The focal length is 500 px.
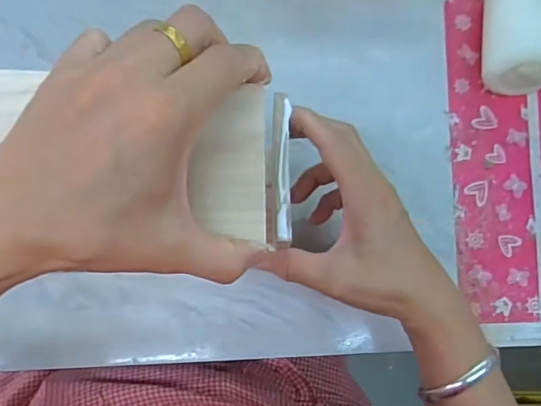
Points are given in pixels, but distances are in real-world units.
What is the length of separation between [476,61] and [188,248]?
0.343m

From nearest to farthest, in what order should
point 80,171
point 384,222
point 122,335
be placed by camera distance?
point 80,171 < point 384,222 < point 122,335

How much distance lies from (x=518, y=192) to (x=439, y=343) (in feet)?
0.647

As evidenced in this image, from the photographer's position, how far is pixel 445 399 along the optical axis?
0.997 feet

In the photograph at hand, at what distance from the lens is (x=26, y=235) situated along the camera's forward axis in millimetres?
206

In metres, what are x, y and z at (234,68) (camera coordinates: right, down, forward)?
(-0.015, -0.060, 0.244)

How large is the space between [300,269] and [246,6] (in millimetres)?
248

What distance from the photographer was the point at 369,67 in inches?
16.94

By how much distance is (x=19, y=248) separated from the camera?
206mm

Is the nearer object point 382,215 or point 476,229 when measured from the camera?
point 382,215

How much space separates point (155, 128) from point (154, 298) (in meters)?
0.208

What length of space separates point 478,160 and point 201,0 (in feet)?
0.889

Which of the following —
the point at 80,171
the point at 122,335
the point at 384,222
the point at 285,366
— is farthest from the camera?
the point at 285,366

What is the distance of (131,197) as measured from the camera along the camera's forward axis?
219mm

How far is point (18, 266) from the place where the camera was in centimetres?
20.9

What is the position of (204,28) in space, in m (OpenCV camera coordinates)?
(-0.029, -0.078, 0.246)

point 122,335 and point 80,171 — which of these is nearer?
point 80,171

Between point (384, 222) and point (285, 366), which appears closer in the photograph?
point (384, 222)

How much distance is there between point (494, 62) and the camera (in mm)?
418

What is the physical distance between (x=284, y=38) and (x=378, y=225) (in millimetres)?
212

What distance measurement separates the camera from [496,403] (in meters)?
0.293

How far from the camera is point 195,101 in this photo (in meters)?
0.227

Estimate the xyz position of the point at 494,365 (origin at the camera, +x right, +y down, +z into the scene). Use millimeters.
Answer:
(146, 106, 300)
